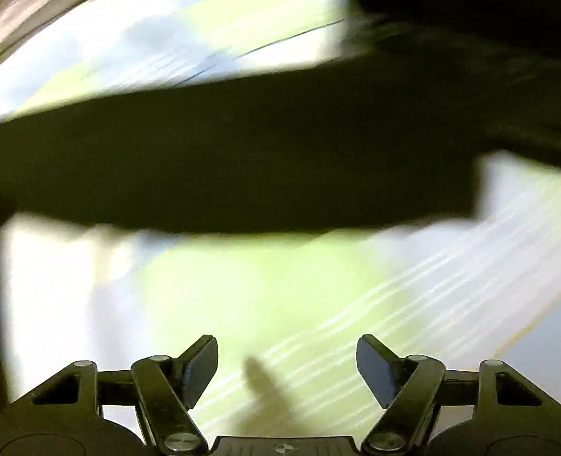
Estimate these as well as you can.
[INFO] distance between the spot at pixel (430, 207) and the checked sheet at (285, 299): 11 cm
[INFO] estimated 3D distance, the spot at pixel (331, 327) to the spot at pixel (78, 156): 24 cm
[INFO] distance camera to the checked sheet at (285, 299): 19 cm
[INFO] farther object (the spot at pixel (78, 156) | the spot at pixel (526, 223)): the spot at pixel (78, 156)
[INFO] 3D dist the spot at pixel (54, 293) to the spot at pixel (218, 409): 14 cm
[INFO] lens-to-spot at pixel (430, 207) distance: 21 cm
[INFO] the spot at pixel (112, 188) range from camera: 23 cm
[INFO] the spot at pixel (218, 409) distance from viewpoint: 17 cm
